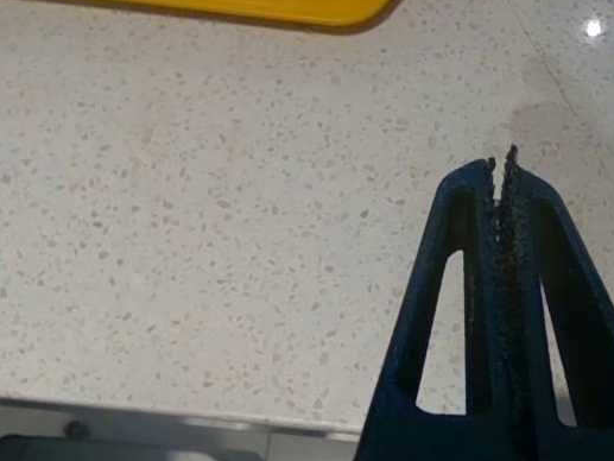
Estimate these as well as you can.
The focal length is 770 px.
[request] How much distance separates the camera from the spot at pixel (588, 121) (metres)? Leave out the unit.
[reply] 0.346
[request] How much distance separates the camera from the spot at pixel (188, 283) (metres)? Leave out the unit.
[reply] 0.339
[request] How much distance separates the camera from the spot at pixel (263, 54) (metres)? Leave out the unit.
[reply] 0.374
[request] How much distance separates the camera from the spot at pixel (398, 219) (metres)? Leave out the unit.
[reply] 0.339
[request] How much distance separates the camera from the spot at pixel (49, 329) (metres)? Leave out the unit.
[reply] 0.338
[request] How much distance separates the camera from the spot at pixel (586, 125) (metres)? Leave out the unit.
[reply] 0.345
